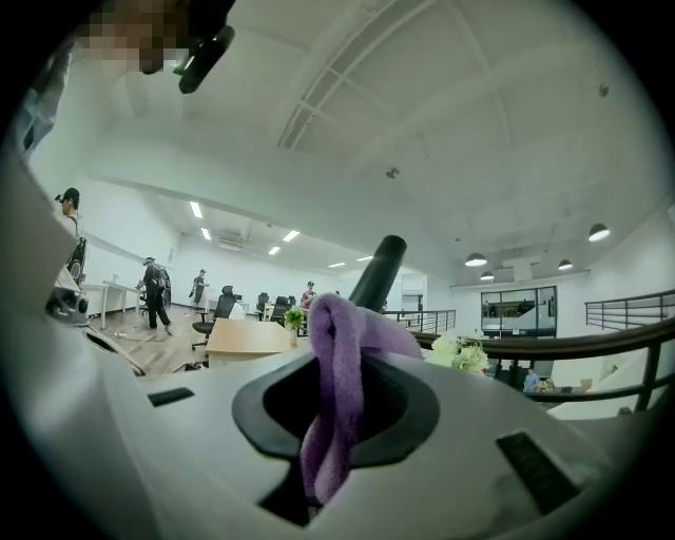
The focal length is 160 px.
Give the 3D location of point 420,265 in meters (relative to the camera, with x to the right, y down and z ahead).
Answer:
(2.231, -0.015, 4.043)

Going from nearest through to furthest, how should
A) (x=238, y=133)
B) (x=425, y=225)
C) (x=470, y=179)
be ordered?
1. (x=238, y=133)
2. (x=470, y=179)
3. (x=425, y=225)

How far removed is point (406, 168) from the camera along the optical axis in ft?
7.630

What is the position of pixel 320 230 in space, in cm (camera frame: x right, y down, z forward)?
(-28.9, -55.7, 244.7)

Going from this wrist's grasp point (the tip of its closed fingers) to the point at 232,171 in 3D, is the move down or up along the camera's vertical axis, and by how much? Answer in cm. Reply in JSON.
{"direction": "up", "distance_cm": 134.1}

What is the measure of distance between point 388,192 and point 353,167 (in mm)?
873

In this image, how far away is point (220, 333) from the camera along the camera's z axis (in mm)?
1105

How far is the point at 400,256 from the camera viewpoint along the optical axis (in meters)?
0.223

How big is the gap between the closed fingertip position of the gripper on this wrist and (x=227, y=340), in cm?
133.2

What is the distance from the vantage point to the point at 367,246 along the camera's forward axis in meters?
2.982

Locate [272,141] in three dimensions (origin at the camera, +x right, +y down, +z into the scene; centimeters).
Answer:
(-102.9, -194.2, 200.4)

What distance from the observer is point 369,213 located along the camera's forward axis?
2939 mm

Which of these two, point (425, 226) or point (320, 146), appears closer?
point (320, 146)

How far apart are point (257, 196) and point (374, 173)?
6.511ft

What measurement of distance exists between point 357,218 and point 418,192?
1.349 m

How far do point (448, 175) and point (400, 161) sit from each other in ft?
3.053

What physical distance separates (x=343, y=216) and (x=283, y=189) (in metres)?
1.077

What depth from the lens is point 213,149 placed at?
1576mm

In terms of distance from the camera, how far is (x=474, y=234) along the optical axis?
3.475m

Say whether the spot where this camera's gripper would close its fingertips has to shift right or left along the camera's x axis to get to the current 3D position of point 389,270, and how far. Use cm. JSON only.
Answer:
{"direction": "right", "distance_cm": 7.5}

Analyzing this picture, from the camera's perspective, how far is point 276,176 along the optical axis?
6.808ft

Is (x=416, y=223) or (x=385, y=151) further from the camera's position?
(x=416, y=223)

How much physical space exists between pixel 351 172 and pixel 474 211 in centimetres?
282.1

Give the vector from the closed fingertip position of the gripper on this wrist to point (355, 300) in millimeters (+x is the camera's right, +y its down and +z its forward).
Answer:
(27, -13, 74)

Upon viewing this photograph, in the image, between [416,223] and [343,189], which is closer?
[343,189]

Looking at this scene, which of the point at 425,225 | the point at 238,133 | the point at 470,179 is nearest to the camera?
the point at 238,133

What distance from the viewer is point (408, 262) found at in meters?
3.775
